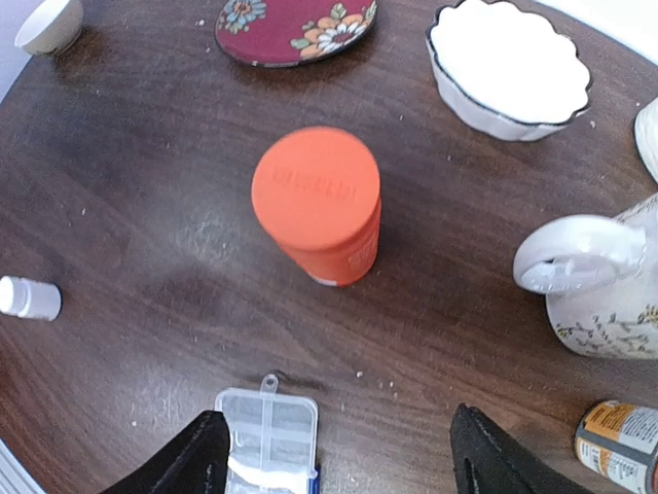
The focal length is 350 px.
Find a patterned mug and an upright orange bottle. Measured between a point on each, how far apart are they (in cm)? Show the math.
Patterned mug: pixel (607, 277), depth ≈ 13.6 cm
Upright orange bottle: pixel (319, 201), depth ≈ 13.2 cm
Gap in the image plane ≈ 14.5 cm
Depth gap = 13.6 - 13.2 = 0.4 cm
Distance = √(gap in the image plane² + depth gap²) = √(14.5² + 0.4²) = 14.5 cm
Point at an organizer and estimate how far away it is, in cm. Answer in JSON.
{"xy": [265, 427], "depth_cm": 20.6}
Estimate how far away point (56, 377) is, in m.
0.232
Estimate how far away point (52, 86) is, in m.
0.329
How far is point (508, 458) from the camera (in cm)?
6.1
